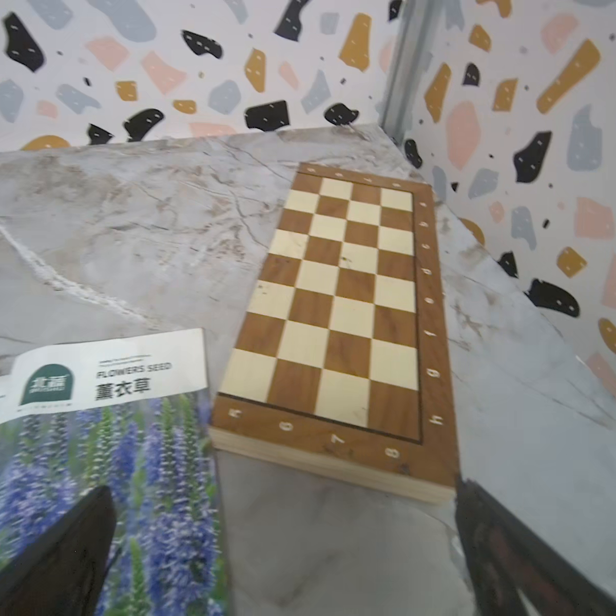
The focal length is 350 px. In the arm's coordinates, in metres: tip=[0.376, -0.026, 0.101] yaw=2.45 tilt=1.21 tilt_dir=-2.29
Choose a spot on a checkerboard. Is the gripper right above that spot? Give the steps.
Checkerboard: at (345, 320)
Going straight down, the gripper lands at: (278, 559)
Gap right in the image: about 0.037 m
Gap up in the image: about 0.109 m
Image right, in the arm's axes = (cos(yaw), sin(yaw)) = (cos(2.45), sin(2.45)) = (-0.770, 0.638)
Image up, in the arm's axes = (-sin(yaw), cos(yaw)) = (-0.638, -0.770)
Move = gap right * image right + gap up * image up = 0.037 * (-0.770, 0.638) + 0.109 * (-0.638, -0.770) = (-0.098, -0.060) m
Target = tip + move = (0.376, -0.026) + (-0.098, -0.060) = (0.278, -0.086) m
Length of the move = sqrt((-0.098)^2 + (-0.060)^2) = 0.115 m
Lined up (within 0.02 m)? 0.115 >= 0.02, so no
